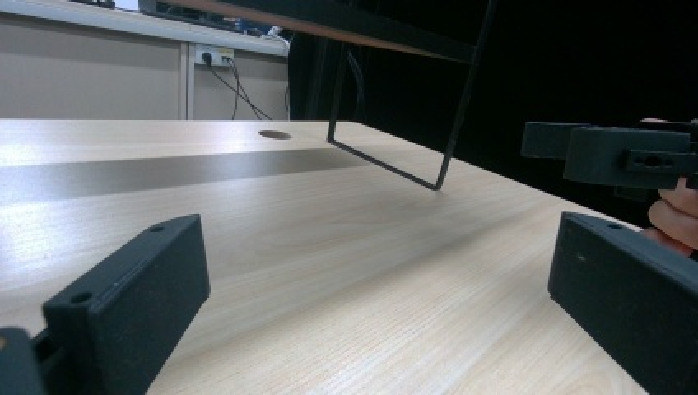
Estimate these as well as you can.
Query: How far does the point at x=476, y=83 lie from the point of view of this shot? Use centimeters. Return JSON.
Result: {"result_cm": 115.4}
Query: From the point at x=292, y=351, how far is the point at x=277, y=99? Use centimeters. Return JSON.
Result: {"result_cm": 186.4}
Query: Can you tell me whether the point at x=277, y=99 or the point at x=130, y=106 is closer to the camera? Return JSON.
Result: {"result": "point at x=130, y=106"}
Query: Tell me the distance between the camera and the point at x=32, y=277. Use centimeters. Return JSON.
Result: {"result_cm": 18.9}
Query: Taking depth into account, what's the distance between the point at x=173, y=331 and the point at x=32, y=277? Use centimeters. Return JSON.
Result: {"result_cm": 17.7}
